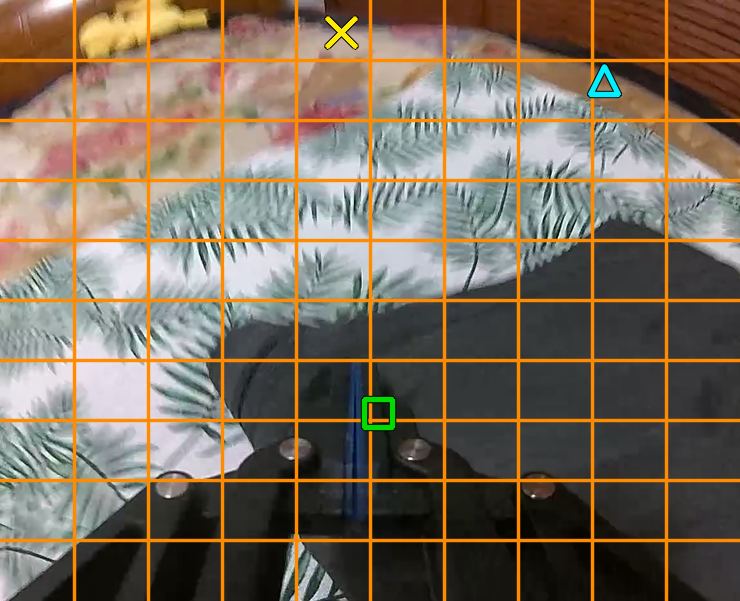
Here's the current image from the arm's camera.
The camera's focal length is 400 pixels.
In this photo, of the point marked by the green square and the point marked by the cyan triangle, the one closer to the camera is the point marked by the green square.
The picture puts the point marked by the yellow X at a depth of 71.5 centimetres.
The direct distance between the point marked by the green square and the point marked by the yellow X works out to 86.6 centimetres.
